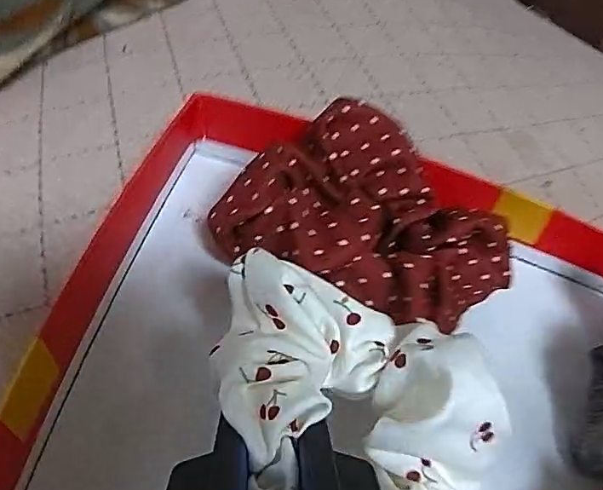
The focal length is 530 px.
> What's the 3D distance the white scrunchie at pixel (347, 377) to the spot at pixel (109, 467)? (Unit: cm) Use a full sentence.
The real-world distance between the white scrunchie at pixel (347, 377) and the spot at pixel (109, 467) is approximately 7.3 cm.
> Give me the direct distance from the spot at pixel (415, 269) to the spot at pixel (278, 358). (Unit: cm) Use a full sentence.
As the crow flies, the spot at pixel (415, 269) to the spot at pixel (278, 358) is 6.3 cm.
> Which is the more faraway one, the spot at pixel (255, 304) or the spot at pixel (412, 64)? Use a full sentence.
Comparing the spot at pixel (255, 304) with the spot at pixel (412, 64), the object at greater depth is the spot at pixel (412, 64).
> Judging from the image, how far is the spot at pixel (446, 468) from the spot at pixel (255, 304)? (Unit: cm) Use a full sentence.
The real-world distance between the spot at pixel (446, 468) and the spot at pixel (255, 304) is approximately 5.8 cm.
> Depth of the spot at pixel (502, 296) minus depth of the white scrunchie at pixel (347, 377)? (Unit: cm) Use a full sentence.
The additional distance from the camera to the spot at pixel (502, 296), beyond the white scrunchie at pixel (347, 377), is 8.0 cm.
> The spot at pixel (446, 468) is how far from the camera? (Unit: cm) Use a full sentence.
The camera's distance to the spot at pixel (446, 468) comes out to 10.6 cm.
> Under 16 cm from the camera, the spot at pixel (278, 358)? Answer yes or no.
Yes.
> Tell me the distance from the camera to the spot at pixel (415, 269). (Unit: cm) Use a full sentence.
The distance between the lens and the spot at pixel (415, 269) is 15.6 cm.
